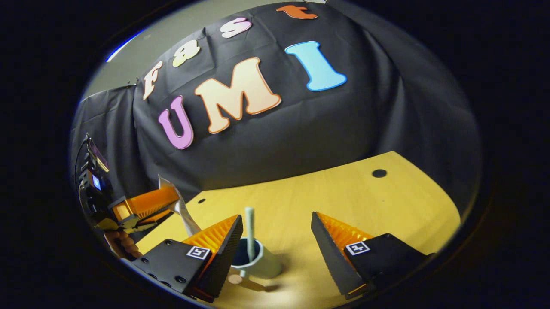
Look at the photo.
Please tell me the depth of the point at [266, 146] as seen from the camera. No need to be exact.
59 centimetres
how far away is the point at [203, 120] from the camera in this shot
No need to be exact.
60 centimetres
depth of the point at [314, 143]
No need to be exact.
54 centimetres
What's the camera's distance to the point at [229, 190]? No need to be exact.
66 centimetres
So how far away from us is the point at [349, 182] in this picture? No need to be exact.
37 centimetres
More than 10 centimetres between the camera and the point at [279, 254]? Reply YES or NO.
YES
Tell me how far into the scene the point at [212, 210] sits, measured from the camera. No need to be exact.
50 centimetres
